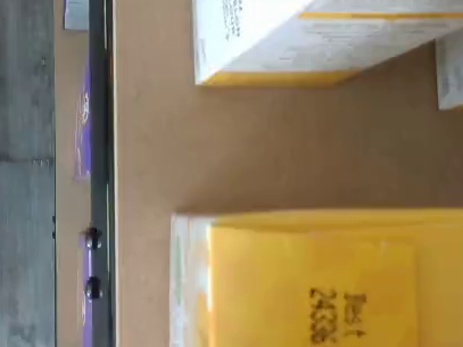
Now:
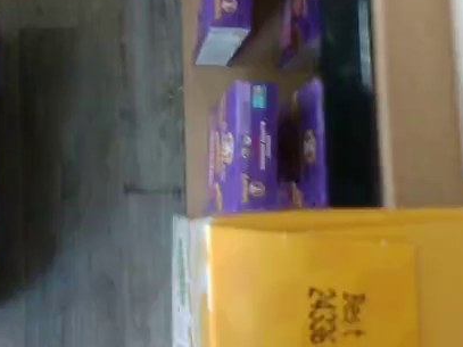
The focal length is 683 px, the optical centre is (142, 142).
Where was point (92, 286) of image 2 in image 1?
out of view
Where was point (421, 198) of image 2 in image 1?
[150, 104]
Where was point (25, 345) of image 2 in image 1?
out of view
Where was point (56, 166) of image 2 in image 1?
out of view
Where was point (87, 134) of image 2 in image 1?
out of view
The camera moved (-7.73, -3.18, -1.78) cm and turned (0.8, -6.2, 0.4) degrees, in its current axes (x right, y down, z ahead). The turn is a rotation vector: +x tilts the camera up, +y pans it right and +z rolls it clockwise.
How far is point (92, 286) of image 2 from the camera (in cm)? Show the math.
Same point in image 1: out of view, so can't triangulate
Depth ≈ 98.1 cm
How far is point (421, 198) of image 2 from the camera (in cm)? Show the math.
Same point in image 1: (150, 104)
Lens distortion: small
Corrected for the turn = (150, 104) rotated by (-0.8, 6.2, -0.4) degrees = (224, 113)
Parallax in x = 224 − 421 = -197 px
Pixels from centre = 224 − 142 = 82 px
Depth = (focal length × move right − pixels from centre × move ahead) ÷ parallax = (683 × (-7.73) − 82 × (-1.78)) ÷ (-197) = (-5279.59 − (-145.96)) ÷ (-197) = -5133.63 ÷ (-197) = 26.1 cm
